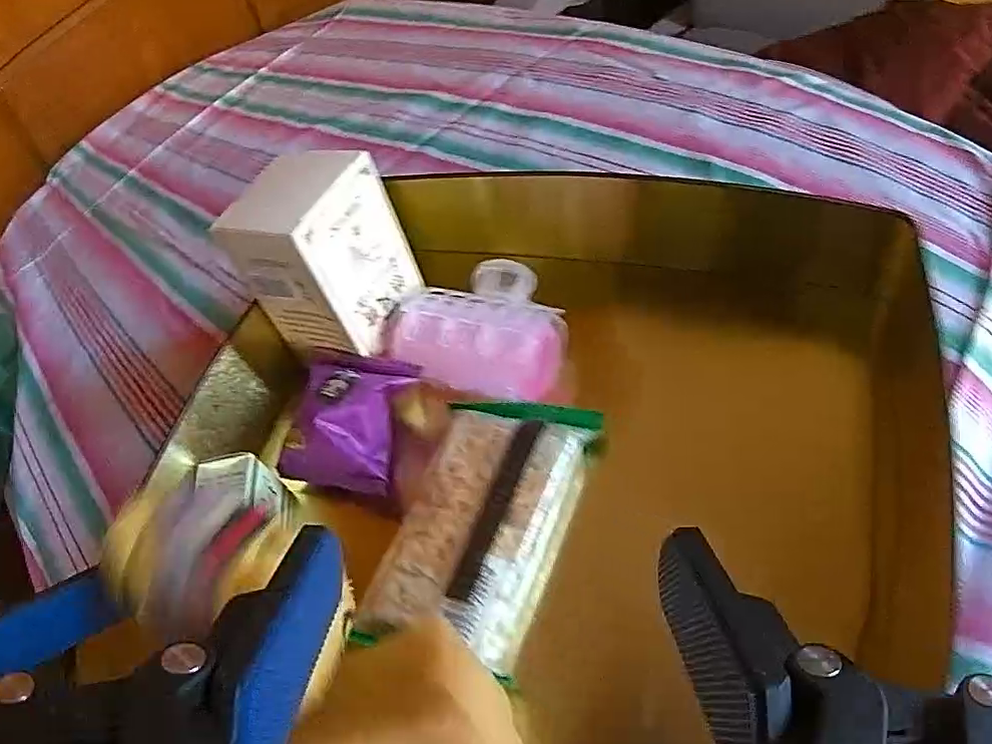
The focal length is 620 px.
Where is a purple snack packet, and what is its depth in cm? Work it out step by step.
Location: (342, 433)
Edge pixels: (332, 485), (362, 357)
Apparent size = √((362 - 332)² + (485 - 357)²) = 131 px
True size ≈ 5.3 cm
Depth = focal length · true size / apparent size = 620 · 5.3 / 131 = 25.1 cm
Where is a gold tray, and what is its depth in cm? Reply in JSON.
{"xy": [749, 334], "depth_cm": 25.3}
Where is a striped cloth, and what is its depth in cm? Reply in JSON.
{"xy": [119, 320], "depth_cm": 37.6}
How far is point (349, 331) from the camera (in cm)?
24.9
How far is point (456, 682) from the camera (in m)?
0.139
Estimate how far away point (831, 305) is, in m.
0.247
